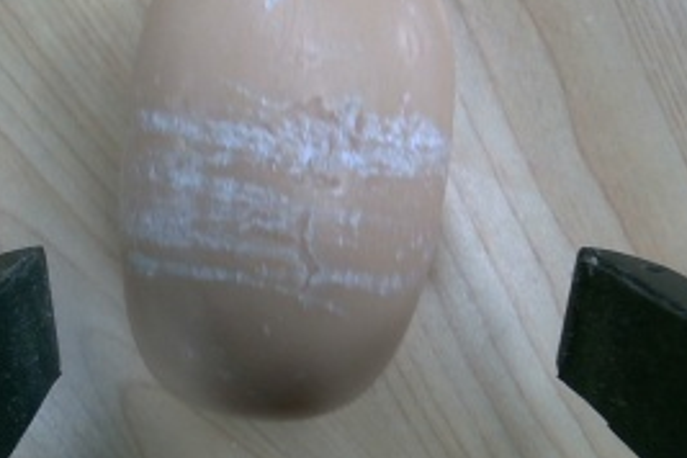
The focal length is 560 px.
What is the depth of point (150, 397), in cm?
12.4
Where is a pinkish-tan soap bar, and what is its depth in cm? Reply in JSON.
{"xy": [286, 158], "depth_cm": 8.8}
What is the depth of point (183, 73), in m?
0.086
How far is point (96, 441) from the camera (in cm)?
12.5
